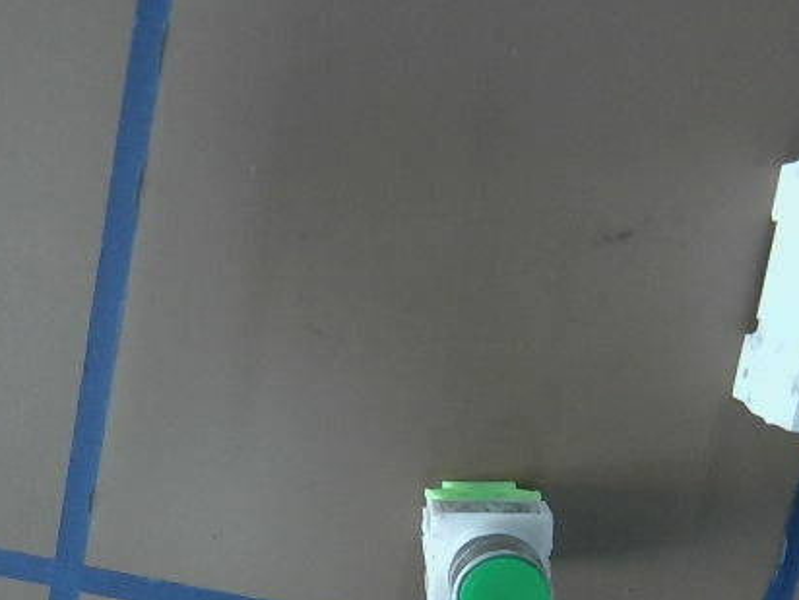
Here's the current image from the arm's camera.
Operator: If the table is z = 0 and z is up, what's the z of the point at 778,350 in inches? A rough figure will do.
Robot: 1
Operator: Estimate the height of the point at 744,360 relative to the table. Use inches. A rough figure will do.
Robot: 0
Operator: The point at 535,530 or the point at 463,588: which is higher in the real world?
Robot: point at 463,588
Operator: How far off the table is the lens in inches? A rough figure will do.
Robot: 11
